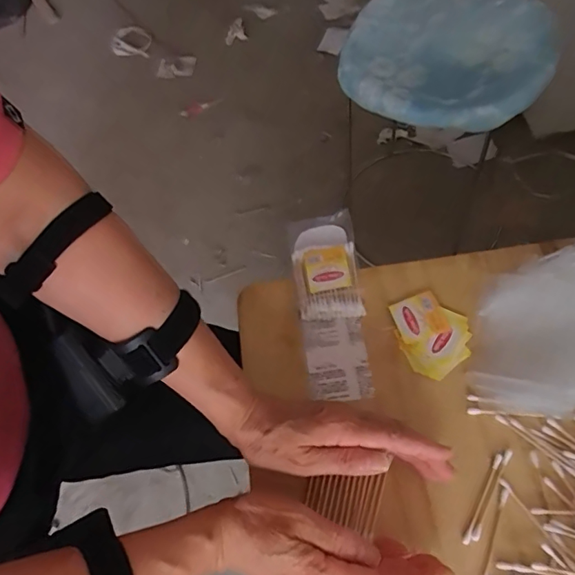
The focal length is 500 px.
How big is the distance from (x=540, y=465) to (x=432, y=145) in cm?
87.6

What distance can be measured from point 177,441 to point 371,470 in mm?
225

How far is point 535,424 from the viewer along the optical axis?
393 millimetres

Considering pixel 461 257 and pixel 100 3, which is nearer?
pixel 461 257

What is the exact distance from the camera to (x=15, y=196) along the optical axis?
292 millimetres

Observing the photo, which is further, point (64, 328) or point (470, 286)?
point (470, 286)

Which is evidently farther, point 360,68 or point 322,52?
point 322,52

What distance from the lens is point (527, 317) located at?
419mm

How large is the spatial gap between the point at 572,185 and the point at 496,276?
26.98 inches

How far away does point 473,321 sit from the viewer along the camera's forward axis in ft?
1.43

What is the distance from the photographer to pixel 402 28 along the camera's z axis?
2.399ft

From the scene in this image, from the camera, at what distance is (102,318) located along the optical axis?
1.088ft

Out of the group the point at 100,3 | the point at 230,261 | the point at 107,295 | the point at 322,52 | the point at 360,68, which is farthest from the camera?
the point at 100,3

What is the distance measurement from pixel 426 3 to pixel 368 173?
0.47 metres

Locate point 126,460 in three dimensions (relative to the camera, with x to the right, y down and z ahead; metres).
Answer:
(-0.159, 0.171, 0.491)

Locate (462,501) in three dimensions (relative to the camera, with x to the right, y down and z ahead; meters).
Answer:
(0.132, 0.161, 0.376)

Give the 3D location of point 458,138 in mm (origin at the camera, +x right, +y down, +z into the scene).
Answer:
(373, -325, 1089)

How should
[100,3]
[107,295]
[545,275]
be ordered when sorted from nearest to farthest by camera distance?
[107,295] < [545,275] < [100,3]

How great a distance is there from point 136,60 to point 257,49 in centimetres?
34.6

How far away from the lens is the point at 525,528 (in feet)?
1.19

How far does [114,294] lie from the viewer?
328mm

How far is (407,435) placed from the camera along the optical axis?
1.151 ft

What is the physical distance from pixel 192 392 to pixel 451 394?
0.21 m
